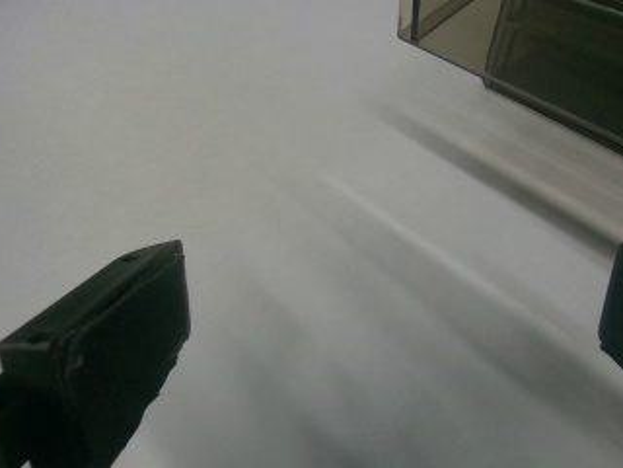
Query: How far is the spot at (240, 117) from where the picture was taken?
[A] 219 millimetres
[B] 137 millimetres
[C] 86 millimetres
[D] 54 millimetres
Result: A
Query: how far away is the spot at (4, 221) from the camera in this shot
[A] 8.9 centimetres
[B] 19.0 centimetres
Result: B
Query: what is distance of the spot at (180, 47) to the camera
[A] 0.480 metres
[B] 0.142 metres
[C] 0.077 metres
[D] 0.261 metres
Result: D
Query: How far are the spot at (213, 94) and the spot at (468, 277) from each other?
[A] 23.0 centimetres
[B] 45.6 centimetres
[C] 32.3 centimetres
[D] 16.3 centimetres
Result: D
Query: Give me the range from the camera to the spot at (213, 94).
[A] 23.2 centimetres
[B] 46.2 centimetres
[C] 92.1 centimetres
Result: A
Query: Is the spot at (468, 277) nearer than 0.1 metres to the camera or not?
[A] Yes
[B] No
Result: B
